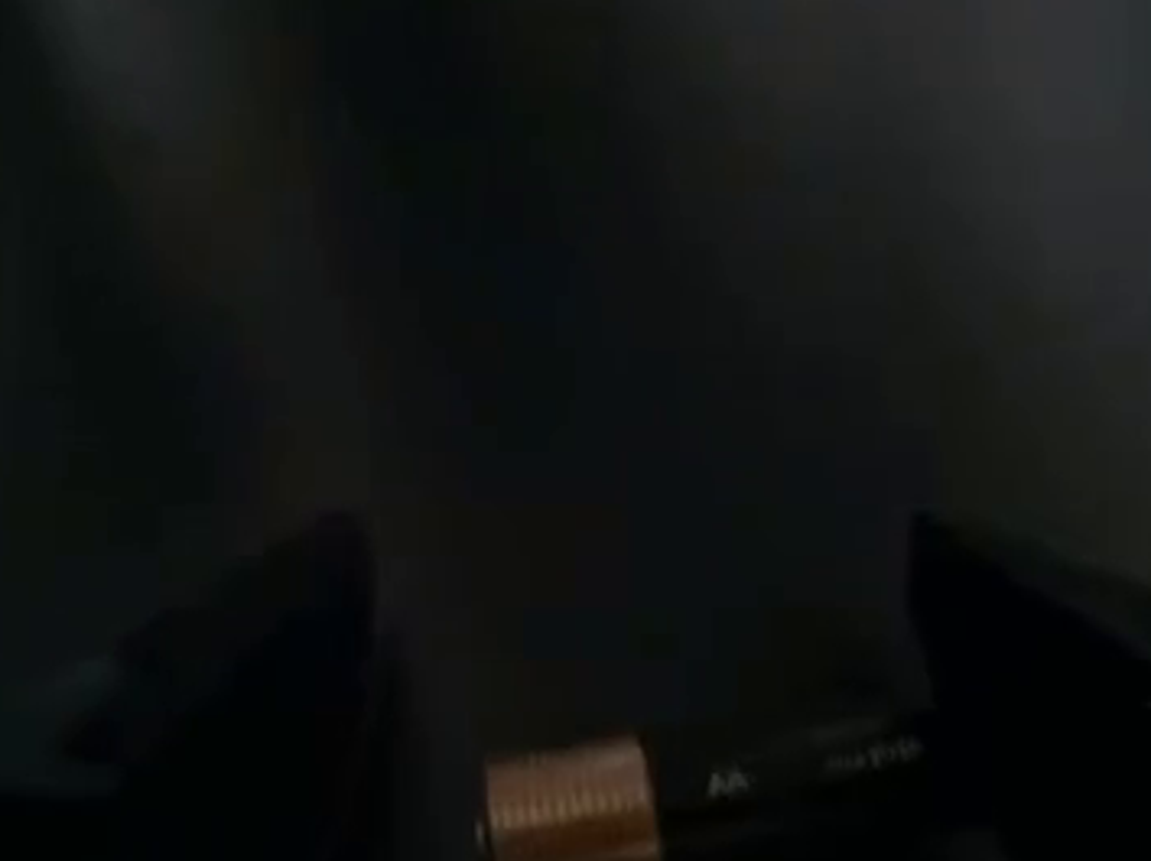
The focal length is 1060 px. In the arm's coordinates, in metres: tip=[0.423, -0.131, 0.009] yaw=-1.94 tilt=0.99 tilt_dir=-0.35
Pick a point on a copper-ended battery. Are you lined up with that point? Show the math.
Copper-ended battery: at (703, 800)
Where the gripper would land if lowered vertically: (625, 615)
Gap right in the picture ≈ 0.007 m
Gap up in the picture ≈ -0.023 m
Picture right, in the arm's axes = (cos(yaw), sin(yaw)) = (cos(-1.94), sin(-1.94)) = (-0.361, -0.933)
Picture up, in the arm's axes = (-sin(yaw), cos(yaw)) = (0.933, -0.361)
Move = gap right × picture right + gap up × picture up = 0.007 × (-0.361, -0.933) + (-0.023) × (0.933, -0.361) = (-0.024, 0.002) m
Target = tip + move = (0.423, -0.131) + (-0.024, 0.002) = (0.399, -0.129) m
Distance to move = √((-0.024)² + 0.002²) = 0.024 m
Lined up (within 0.02 m)? 0.024 ≥ 0.02, so no
